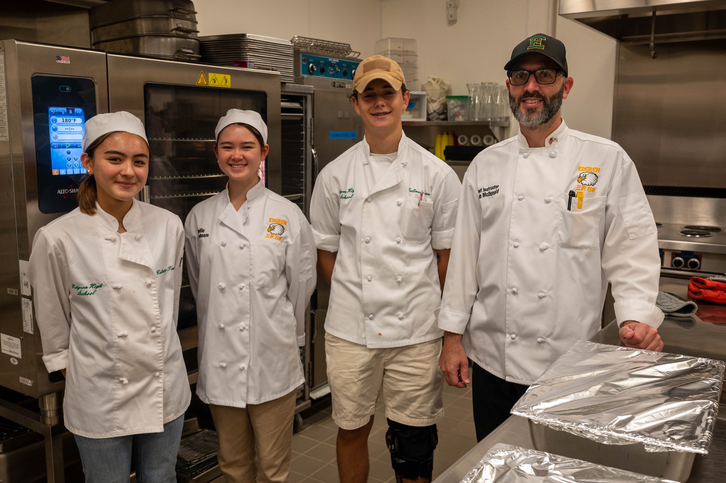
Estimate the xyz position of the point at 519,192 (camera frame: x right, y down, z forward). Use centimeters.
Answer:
(48, -15, 183)

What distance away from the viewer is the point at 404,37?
503cm

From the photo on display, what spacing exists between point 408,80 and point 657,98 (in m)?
1.86

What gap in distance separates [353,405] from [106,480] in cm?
84

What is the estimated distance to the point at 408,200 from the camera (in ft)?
7.07

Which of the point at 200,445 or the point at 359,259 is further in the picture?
the point at 200,445

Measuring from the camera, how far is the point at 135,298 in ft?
5.87

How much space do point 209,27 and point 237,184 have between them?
1.80m

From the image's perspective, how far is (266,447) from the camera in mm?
2156

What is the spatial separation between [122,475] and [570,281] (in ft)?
4.84

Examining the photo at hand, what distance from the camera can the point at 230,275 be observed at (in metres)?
2.09

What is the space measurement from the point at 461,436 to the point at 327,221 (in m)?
1.59

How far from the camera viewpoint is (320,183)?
91.1 inches

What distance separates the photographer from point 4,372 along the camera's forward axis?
77.9 inches

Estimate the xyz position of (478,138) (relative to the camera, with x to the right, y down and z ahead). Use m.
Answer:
(0.90, -0.80, 4.62)

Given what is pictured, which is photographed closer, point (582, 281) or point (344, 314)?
point (582, 281)

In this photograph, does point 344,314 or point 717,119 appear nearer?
point 344,314

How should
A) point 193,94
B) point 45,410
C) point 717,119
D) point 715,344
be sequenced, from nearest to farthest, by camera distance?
point 715,344 → point 45,410 → point 193,94 → point 717,119

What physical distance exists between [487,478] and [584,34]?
391 cm

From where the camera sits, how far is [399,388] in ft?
7.12

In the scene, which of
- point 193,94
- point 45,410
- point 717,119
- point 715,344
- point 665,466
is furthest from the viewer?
point 717,119

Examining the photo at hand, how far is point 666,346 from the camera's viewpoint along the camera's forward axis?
5.32 feet

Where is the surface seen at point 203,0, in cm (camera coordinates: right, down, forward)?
(-94, -143, 352)
